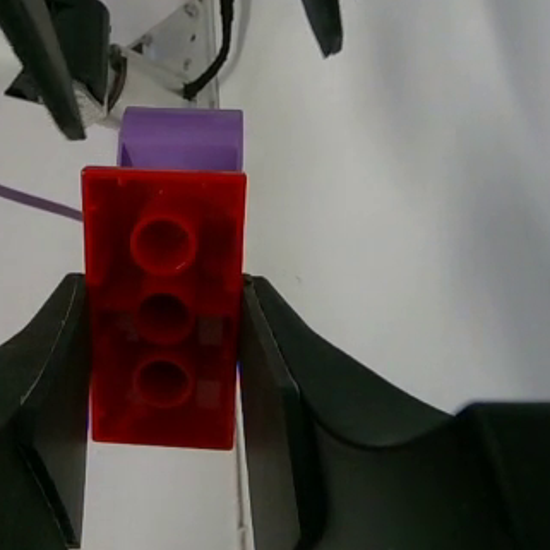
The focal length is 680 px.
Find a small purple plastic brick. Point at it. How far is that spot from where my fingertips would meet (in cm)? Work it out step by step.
Where the fingertips would meet: at (167, 289), depth ≈ 14.9 cm
Small purple plastic brick: at (158, 139), depth ≈ 16.9 cm
Forward = object depth − fingertip depth = 16.9 − 14.9 = 2.0 cm
Right of the fingertips ≈ -0.3 cm
Down from the fingertips ≈ -3.5 cm
Straight-line distance = √(forward² + right² + down²) = √(2.0² + (-0.3)² + (-3.5)²) = 4.0 cm
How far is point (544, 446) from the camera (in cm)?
3.4
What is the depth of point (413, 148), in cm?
40.4
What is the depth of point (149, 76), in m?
0.541
